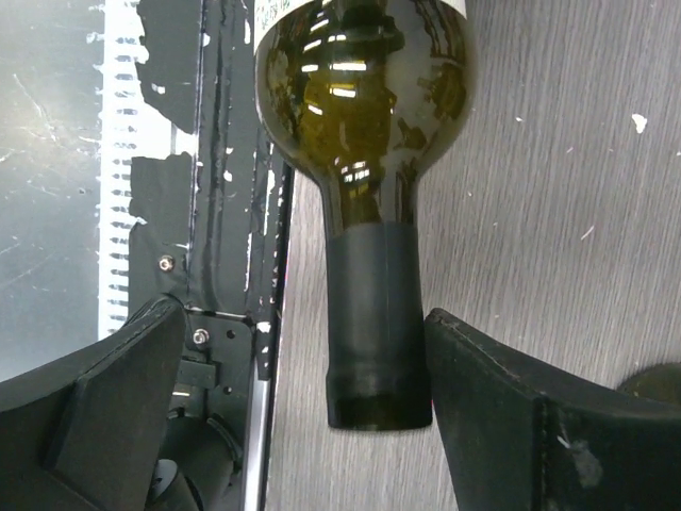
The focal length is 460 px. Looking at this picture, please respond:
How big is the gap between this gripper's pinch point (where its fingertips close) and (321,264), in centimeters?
14.8

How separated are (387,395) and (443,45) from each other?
100mm

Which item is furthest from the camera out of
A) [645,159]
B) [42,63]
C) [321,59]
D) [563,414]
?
[42,63]

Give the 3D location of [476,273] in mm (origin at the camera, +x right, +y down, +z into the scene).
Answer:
(82, 11, 286)

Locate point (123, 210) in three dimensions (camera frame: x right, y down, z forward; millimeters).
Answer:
(-148, -31, 303)

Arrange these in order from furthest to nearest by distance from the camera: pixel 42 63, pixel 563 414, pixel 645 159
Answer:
pixel 42 63 > pixel 645 159 > pixel 563 414

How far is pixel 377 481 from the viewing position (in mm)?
313

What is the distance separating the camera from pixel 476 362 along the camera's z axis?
104 mm

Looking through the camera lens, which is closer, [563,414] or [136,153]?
[563,414]

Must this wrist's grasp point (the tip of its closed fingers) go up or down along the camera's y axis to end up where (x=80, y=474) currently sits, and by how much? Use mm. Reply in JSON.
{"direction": "down", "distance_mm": 20}

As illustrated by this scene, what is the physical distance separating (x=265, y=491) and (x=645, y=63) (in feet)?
1.169

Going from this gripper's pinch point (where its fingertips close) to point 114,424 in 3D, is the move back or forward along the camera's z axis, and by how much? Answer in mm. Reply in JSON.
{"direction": "back", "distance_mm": 54}

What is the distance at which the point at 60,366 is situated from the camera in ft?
0.295

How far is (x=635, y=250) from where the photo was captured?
275 mm

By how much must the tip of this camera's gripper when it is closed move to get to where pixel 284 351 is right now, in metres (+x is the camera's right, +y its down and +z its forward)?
(-0.024, 0.045, 0.159)

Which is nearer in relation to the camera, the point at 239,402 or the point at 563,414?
the point at 563,414

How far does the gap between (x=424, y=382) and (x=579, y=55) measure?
0.225m

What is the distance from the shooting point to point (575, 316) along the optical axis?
283 mm

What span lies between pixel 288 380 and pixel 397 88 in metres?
0.229

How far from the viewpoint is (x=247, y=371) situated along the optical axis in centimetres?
30.8

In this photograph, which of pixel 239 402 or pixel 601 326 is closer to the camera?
pixel 601 326

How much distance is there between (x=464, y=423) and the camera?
0.112m

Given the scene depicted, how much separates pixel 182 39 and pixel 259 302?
0.174m

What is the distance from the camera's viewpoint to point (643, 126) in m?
0.265

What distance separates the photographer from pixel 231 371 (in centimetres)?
30.7

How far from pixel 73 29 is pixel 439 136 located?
277mm

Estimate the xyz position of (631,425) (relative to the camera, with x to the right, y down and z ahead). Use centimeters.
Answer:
(3.4, 2.0, 5.6)
